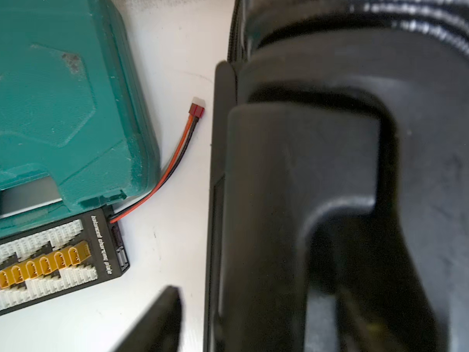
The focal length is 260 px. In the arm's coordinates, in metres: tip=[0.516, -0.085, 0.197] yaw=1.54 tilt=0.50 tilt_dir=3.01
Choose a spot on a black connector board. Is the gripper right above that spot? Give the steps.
Black connector board: at (86, 231)
Spot straight below the gripper: (250, 206)
Offset right in the picture ≈ -0.164 m
Offset up in the picture ≈ -0.020 m
Picture right, in the arm's axes = (cos(yaw), sin(yaw)) = (cos(1.54), sin(1.54)) = (0.031, 1.000)
Picture up, in the arm's axes = (-sin(yaw), cos(yaw)) = (-1.000, 0.031)
Move = offset right * picture right + offset up * picture up = -0.164 * (0.031, 1.000) + (-0.020) * (-1.000, 0.031) = (0.015, -0.165) m
Target = tip + move = (0.516, -0.085) + (0.015, -0.165) = (0.531, -0.250) m
Distance to move = sqrt(0.015^2 + (-0.165)^2) = 0.166 m
Lined up (within 0.02 m)? 0.166 >= 0.02, so no
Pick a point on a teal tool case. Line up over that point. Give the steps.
Teal tool case: at (16, 102)
Spot straight below the gripper: (250, 206)
Offset right in the picture ≈ -0.193 m
Offset up in the picture ≈ 0.093 m
Picture right, in the arm's axes = (cos(yaw), sin(yaw)) = (cos(1.54), sin(1.54)) = (0.031, 1.000)
Picture up, in the arm's axes = (-sin(yaw), cos(yaw)) = (-1.000, 0.031)
Move = offset right * picture right + offset up * picture up = -0.193 * (0.031, 1.000) + 0.093 * (-1.000, 0.031) = (-0.099, -0.190) m
Target = tip + move = (0.516, -0.085) + (-0.099, -0.190) = (0.417, -0.275) m
Distance to move = sqrt((-0.099)^2 + (-0.190)^2) = 0.214 m
Lined up already (within 0.02 m)? 0.214 >= 0.02, so no
